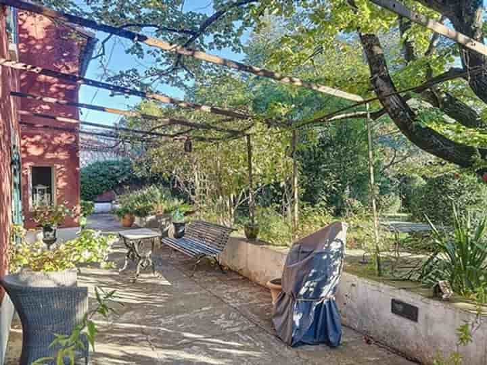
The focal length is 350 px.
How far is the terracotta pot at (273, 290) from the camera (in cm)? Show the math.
Edges: (268, 280), (274, 304)
Physical size: about 28.7 cm
Size in the image = sqrt((274 - 268)^2 + (304 - 280)^2) = 25 px
Depth = focal length * physical size / size in the image = 350 * 28.7 / 25 = 401.8 cm
